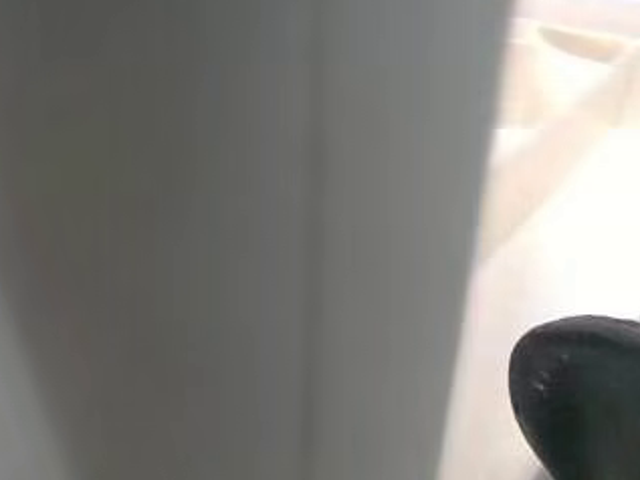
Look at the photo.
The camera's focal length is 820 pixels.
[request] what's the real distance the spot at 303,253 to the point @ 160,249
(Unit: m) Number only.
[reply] 0.018
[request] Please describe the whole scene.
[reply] A large, out-of-focus grey surface takes up the left and middle of the view. To its right is a bright, washed-out background in white and pale beige. A black object with a rounded end sticks into view at the lower right.
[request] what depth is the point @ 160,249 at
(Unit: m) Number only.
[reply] 0.055
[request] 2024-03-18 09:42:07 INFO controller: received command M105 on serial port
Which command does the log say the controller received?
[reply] M105
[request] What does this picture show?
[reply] A blurry grey surface fills most of the view, with a bright area and a rounded black object to its right.
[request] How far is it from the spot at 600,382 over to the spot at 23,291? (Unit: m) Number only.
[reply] 0.057
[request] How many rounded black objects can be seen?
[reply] Just one.
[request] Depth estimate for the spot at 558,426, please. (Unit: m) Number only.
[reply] 0.090
